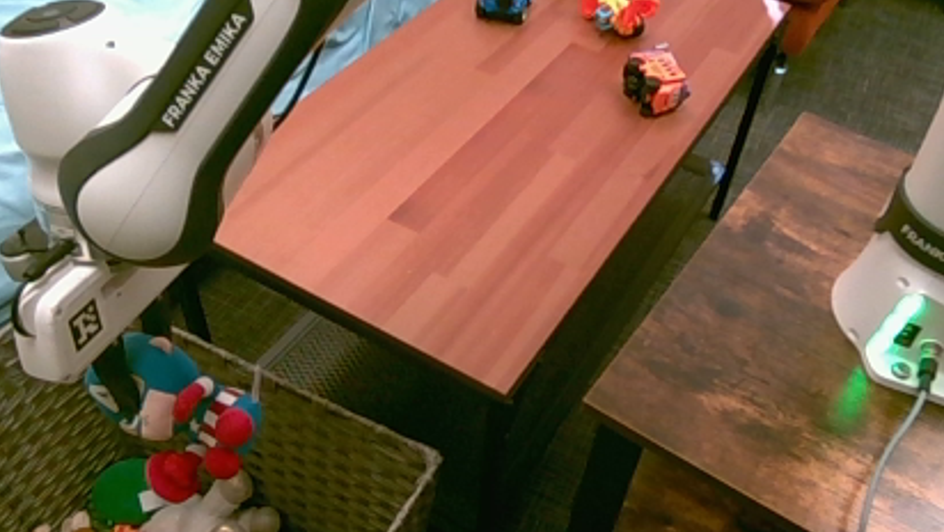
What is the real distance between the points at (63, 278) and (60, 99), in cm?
13.6
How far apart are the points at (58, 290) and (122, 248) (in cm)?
12.4
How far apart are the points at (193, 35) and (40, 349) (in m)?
0.290
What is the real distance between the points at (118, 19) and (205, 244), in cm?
17.5
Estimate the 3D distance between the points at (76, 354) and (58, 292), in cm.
5.6
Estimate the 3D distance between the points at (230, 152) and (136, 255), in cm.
9.5
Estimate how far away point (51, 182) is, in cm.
64.0
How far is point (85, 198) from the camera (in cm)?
54.5
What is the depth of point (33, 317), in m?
0.644
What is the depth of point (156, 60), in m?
0.612
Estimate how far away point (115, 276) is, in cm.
70.7
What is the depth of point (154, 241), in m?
0.556
